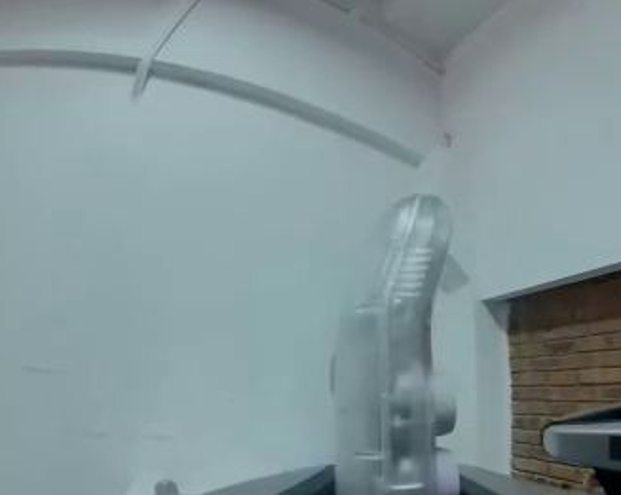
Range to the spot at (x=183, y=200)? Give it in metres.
1.009 metres

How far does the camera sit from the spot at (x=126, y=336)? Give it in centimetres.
78.7 centimetres

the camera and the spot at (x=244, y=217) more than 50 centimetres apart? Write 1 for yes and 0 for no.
1

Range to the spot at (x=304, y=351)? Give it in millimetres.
930 millimetres

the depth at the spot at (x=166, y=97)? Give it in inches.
45.1 inches

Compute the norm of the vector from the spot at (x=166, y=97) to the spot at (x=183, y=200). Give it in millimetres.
488 millimetres

